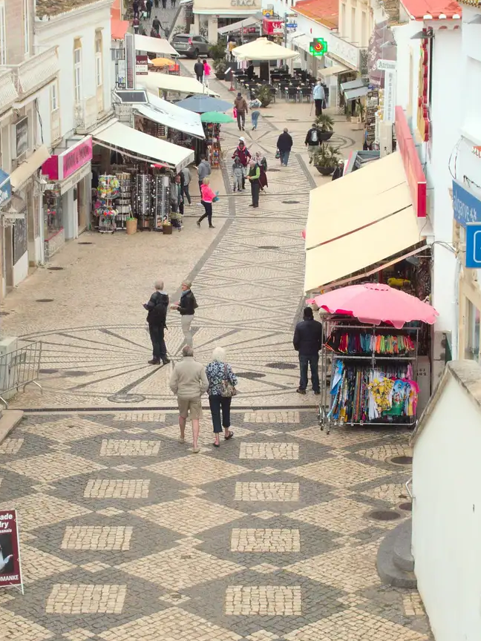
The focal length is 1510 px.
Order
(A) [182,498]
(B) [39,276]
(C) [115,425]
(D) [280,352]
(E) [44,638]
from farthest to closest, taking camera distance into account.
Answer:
1. (B) [39,276]
2. (D) [280,352]
3. (C) [115,425]
4. (A) [182,498]
5. (E) [44,638]

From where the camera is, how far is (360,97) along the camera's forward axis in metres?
53.2

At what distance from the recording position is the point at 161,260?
3247 centimetres

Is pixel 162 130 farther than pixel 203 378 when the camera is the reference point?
Yes

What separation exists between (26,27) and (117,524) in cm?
1594

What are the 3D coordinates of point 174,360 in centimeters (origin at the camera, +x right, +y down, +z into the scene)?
(-105, 64, 2380)

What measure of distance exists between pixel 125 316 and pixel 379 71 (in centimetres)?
1610

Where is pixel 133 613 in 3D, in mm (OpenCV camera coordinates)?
(-996, 2724, 14060)

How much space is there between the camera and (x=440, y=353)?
20.9m

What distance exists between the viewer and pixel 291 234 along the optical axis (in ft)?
118

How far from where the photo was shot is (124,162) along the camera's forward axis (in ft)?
125

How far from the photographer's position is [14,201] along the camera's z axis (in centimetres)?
2876

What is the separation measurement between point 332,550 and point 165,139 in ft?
95.1

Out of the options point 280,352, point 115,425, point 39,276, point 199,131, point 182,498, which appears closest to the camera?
point 182,498

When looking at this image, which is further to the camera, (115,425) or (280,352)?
(280,352)

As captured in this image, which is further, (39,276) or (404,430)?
(39,276)

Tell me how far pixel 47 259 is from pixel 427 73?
12.1 meters

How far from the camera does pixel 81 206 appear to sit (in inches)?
1418

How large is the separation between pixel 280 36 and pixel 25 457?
176 feet

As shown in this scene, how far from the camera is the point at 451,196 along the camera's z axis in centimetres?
1904

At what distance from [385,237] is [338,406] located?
377 cm

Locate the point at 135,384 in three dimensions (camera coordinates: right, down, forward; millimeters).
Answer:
(-1576, 963, 22688)

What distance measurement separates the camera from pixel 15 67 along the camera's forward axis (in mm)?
28010
